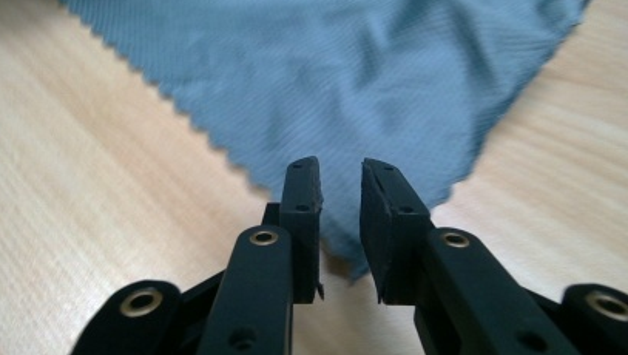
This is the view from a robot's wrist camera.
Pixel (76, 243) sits 0.118 meters from the camera.
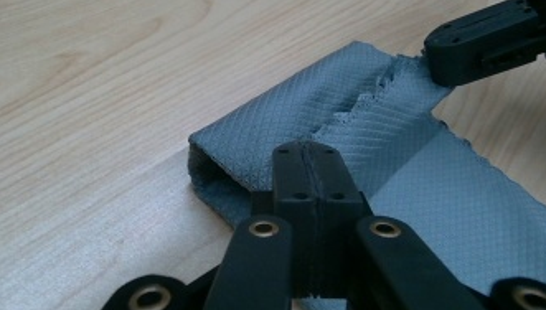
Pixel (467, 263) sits 0.135 meters from the camera.
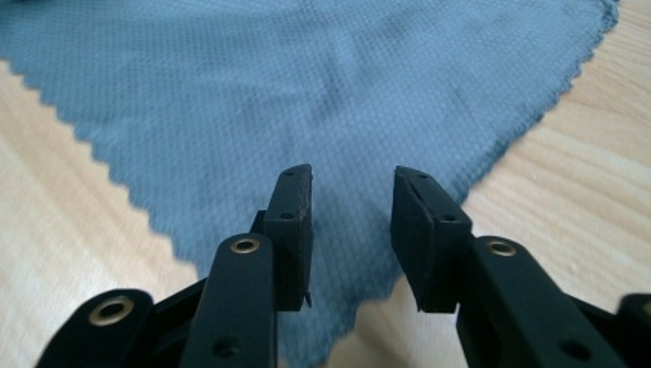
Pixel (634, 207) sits 0.116 meters from the camera.
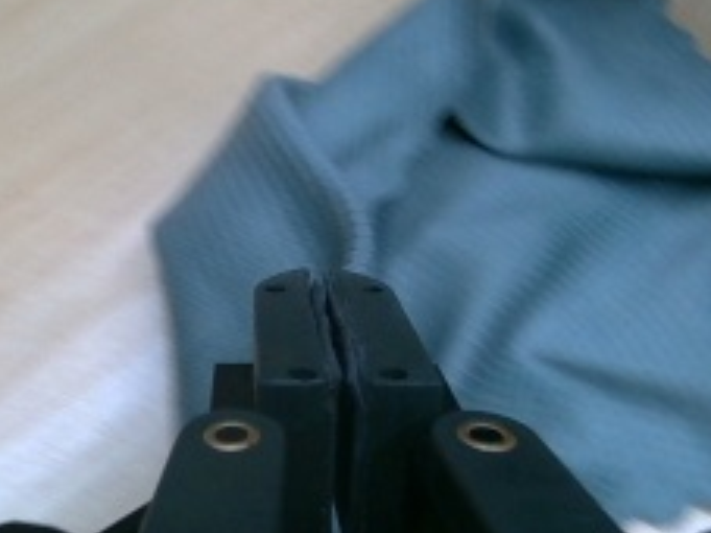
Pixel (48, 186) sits 0.176 meters from the camera.
